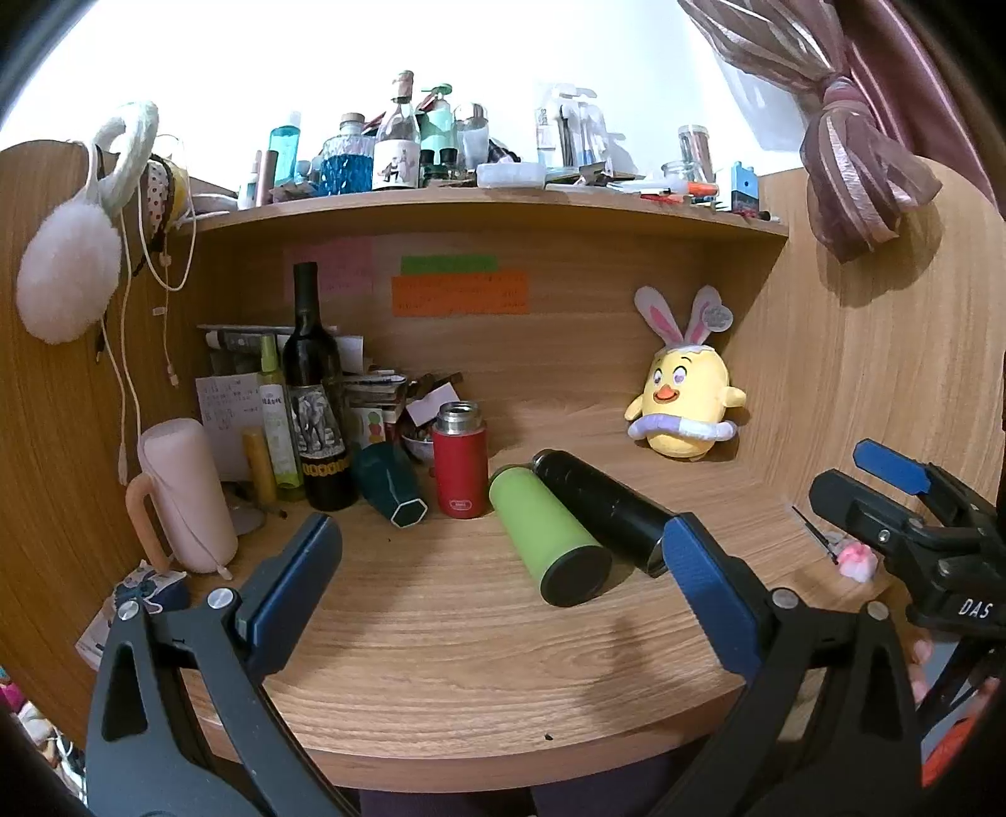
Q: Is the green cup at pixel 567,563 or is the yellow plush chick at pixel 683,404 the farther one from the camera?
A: the yellow plush chick
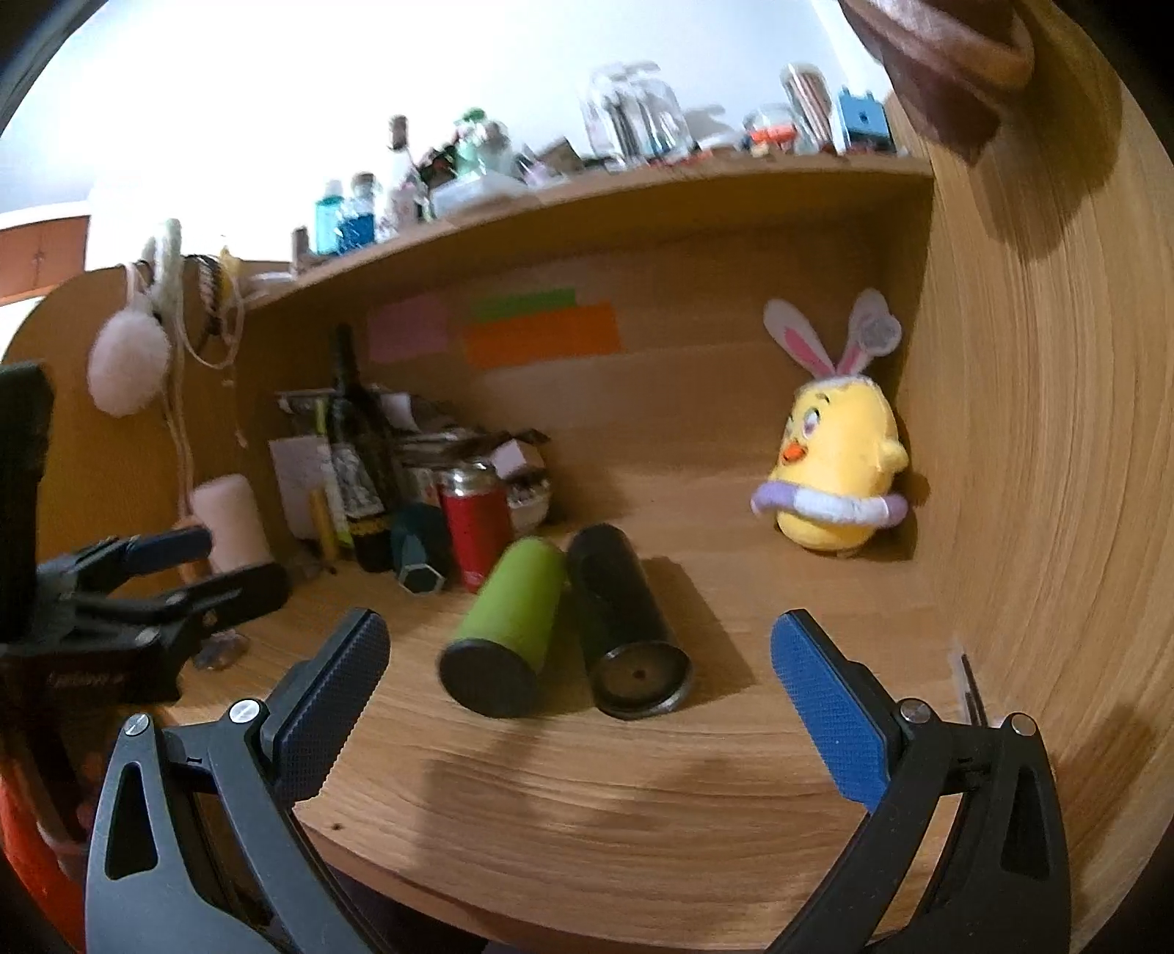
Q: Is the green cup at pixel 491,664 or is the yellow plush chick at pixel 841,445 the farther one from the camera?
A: the yellow plush chick
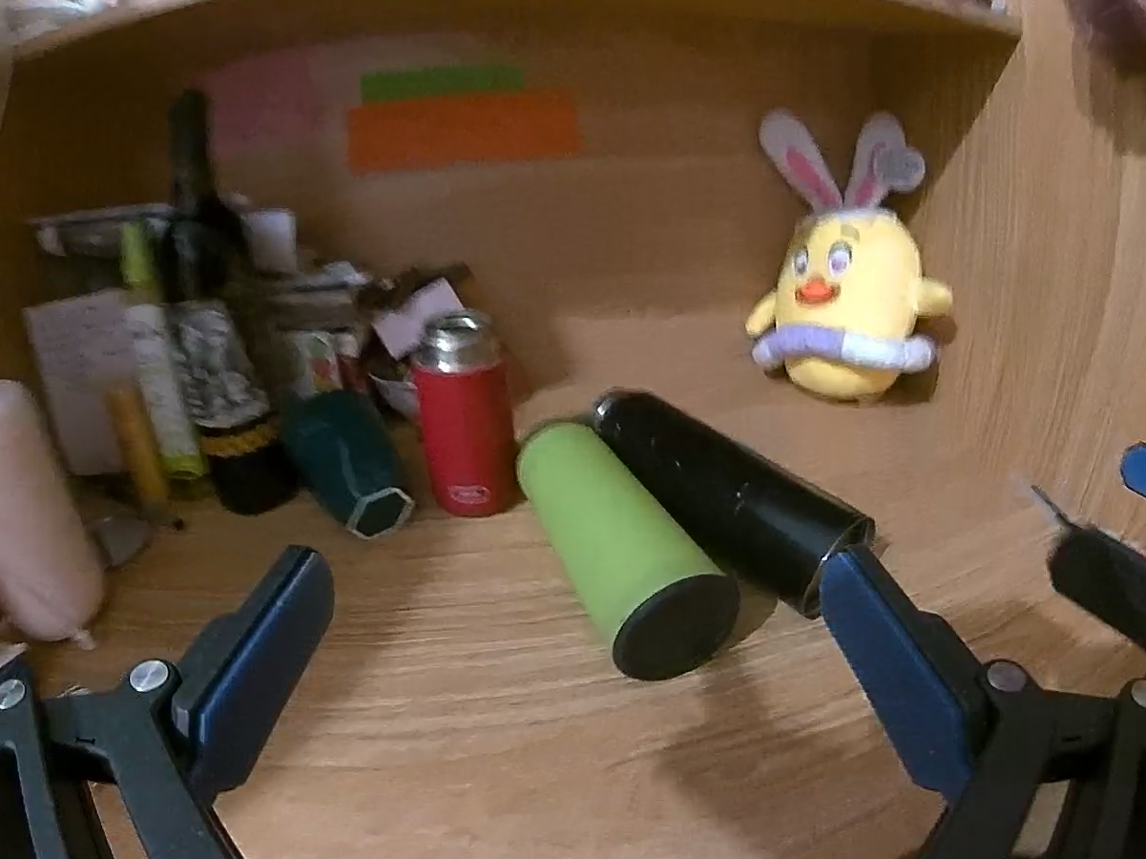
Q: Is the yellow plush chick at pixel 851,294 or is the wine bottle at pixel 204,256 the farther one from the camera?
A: the yellow plush chick
